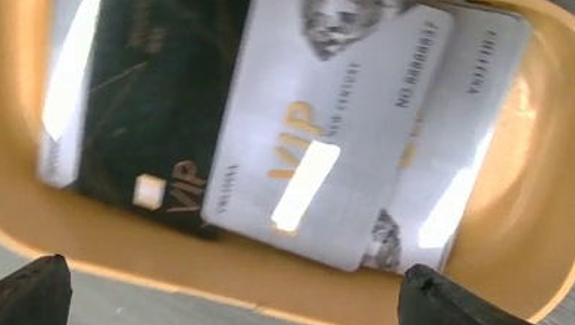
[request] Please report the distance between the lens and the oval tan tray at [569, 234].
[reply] 17.4 centimeters
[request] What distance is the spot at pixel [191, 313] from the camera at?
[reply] 25.0 centimeters
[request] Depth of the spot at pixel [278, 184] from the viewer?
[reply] 20.2 centimeters
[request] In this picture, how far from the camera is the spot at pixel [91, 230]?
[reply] 21.2 centimeters
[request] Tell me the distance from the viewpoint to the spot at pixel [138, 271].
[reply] 19.6 centimeters
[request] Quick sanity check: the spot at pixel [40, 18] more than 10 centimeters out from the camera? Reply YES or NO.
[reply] YES
